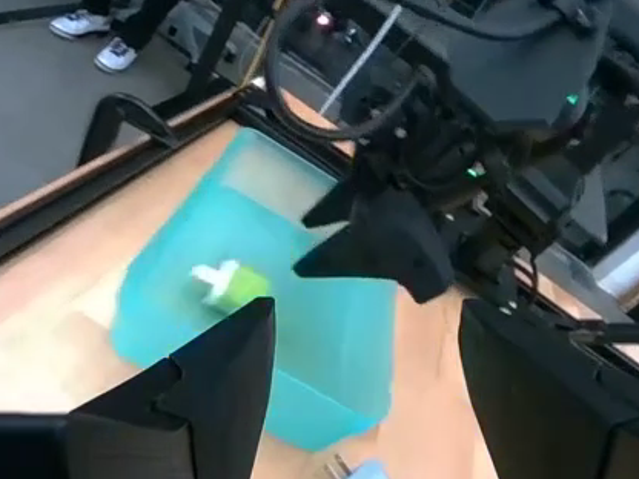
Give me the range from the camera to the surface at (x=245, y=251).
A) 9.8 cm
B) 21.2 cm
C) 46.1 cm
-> C) 46.1 cm
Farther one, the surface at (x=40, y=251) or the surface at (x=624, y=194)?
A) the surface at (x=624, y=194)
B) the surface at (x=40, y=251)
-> A) the surface at (x=624, y=194)
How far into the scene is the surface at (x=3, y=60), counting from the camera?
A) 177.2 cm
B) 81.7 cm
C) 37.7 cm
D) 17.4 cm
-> A) 177.2 cm
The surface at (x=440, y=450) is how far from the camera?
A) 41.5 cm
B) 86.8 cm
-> A) 41.5 cm
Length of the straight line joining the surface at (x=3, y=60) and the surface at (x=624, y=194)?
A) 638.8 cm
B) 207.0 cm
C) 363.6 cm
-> C) 363.6 cm
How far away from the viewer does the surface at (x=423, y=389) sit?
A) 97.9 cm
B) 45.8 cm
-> B) 45.8 cm
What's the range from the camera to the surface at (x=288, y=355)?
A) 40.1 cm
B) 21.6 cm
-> A) 40.1 cm
